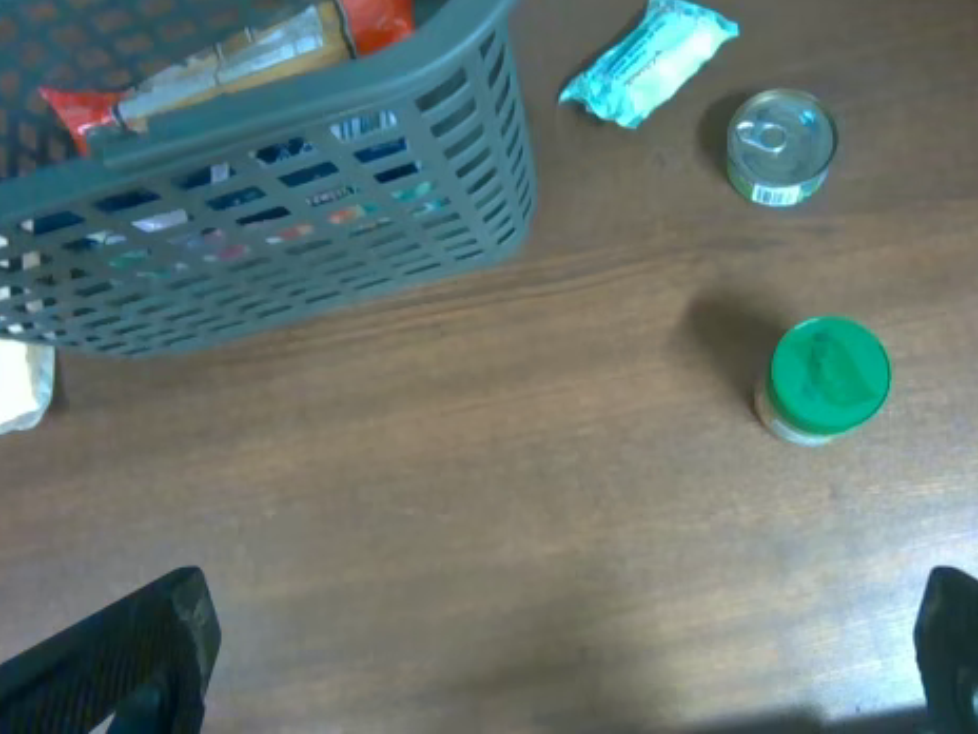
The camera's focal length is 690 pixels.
**Does dragging the small round tin can located at (783, 131) rightward take it away from the middle of the image?**
yes

**Suppose the arm on whichever side of the frame is closer handles the small round tin can located at (783, 131). Is that the right-side arm?**
yes

**Reading the picture as a north-up map, is the green-lidded jar located at (825, 382) further north than the small round tin can located at (783, 131)?**
no

